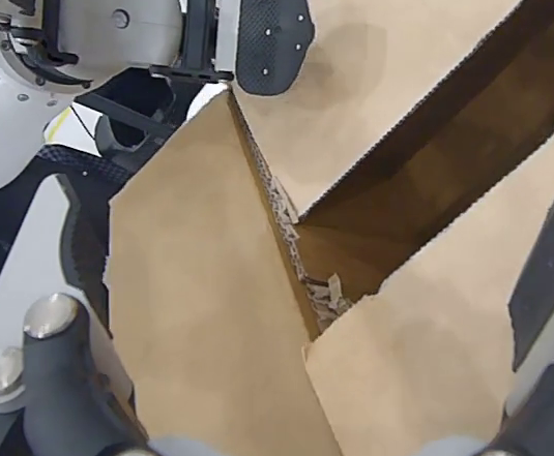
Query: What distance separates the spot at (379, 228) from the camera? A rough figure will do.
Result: ~29 cm
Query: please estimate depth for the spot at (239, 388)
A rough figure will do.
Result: ~22 cm
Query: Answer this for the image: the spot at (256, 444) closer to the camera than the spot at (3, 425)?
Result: no
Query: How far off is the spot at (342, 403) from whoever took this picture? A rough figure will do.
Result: ~19 cm
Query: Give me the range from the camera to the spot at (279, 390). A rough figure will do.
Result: ~21 cm
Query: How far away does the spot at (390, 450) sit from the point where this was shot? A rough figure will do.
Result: ~17 cm
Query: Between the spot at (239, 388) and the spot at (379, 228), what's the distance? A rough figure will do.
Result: ~12 cm
